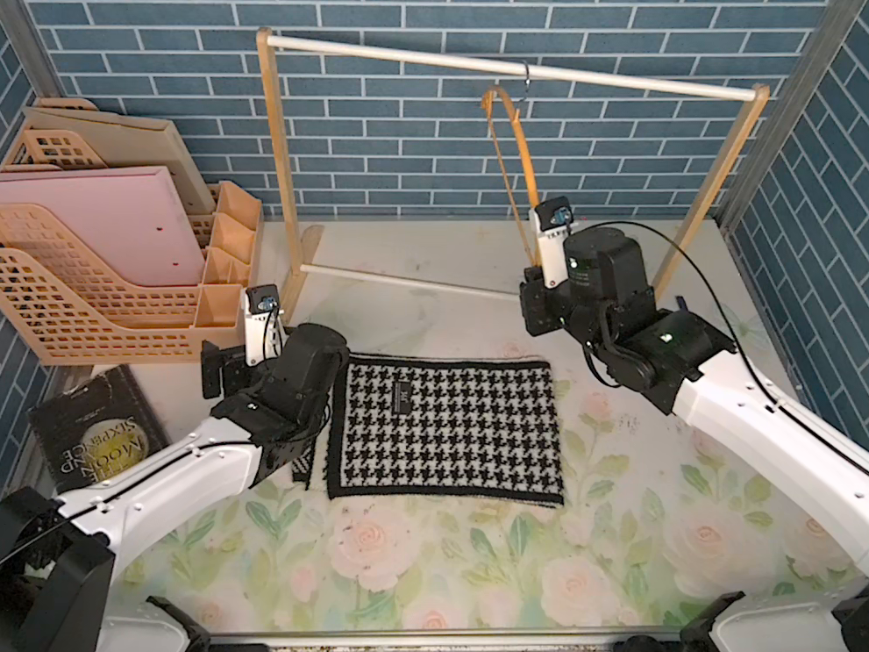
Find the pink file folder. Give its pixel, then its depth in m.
(130, 225), 0.929 m
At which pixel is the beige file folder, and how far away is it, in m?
(125, 141), 0.966 m
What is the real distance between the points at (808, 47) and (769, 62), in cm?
5.3
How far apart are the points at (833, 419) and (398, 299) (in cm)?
70.1
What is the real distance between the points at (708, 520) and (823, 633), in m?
0.378
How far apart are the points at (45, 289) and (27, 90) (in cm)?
34.6
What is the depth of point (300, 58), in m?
1.002
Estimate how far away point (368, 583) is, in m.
0.828
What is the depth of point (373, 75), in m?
1.035
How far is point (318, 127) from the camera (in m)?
1.108
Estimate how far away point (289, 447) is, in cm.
63.2
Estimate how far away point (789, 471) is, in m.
0.479
